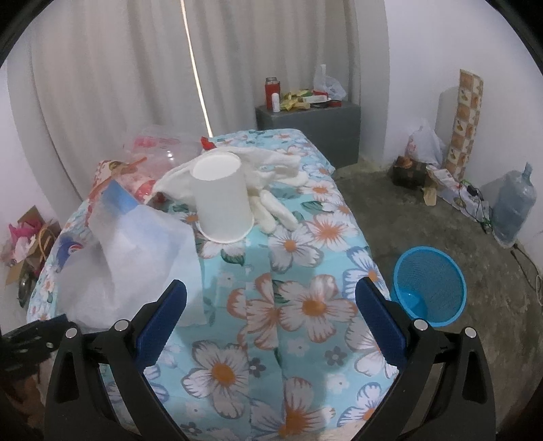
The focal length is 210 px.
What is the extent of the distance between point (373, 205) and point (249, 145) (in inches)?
30.99

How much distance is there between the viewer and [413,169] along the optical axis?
3.114 ft

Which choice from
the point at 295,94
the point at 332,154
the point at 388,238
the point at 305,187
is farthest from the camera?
the point at 332,154

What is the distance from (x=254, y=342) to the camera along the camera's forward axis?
0.156m

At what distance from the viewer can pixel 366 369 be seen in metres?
0.127

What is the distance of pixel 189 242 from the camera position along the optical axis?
20.3 cm

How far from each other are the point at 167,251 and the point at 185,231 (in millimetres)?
29

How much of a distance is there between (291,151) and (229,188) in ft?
0.830

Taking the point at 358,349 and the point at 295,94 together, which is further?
the point at 295,94

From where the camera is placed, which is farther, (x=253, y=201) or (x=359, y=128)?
(x=359, y=128)

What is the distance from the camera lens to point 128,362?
42 mm

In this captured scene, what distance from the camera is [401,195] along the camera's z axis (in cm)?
99.5

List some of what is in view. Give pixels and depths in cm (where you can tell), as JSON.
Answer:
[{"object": "upturned white paper cup", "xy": [222, 200], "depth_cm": 20.4}, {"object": "tablecloth", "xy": [305, 305], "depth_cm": 17.9}, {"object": "grey cabinet", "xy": [309, 125], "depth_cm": 97.9}, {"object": "water jug", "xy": [512, 210]}, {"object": "blue basket", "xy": [429, 285], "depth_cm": 52.4}]

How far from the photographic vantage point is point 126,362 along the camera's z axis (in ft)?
0.135

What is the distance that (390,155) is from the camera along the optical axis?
114.7cm

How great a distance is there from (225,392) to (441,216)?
3.955ft

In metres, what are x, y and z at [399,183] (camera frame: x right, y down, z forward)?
(0.778, -0.243, 1.046)

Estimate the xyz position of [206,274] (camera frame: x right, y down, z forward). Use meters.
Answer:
(-0.065, 0.052, 0.207)
